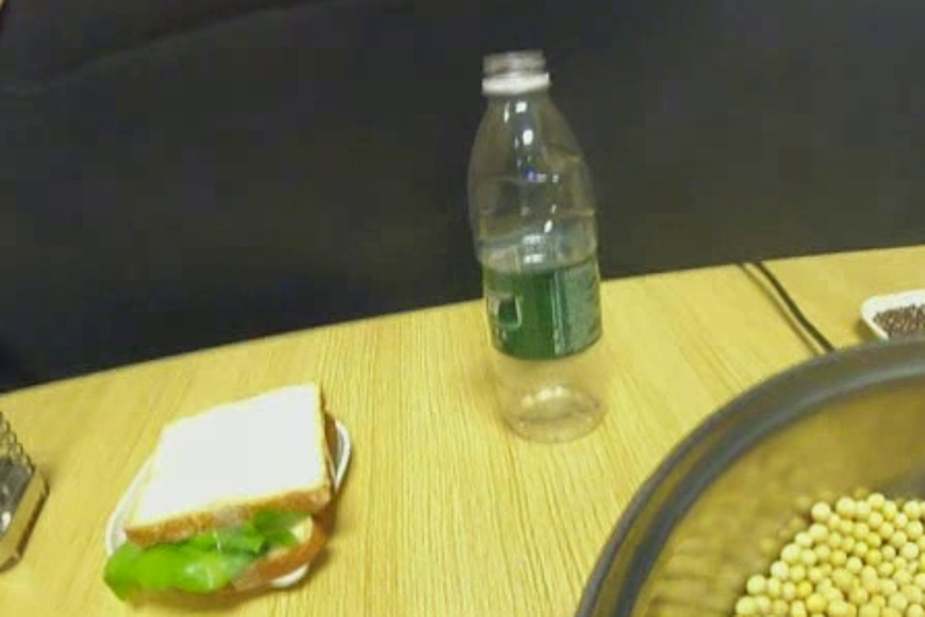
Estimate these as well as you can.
Prompt: To drag the sandwich away from the bottle at (526, 170), should I pull it rightward in the picture?
Response: no

Prompt: Suppose the image is cut in two down the middle and only the right piece is saved. Is the sandwich in the saved piece?
Response: no

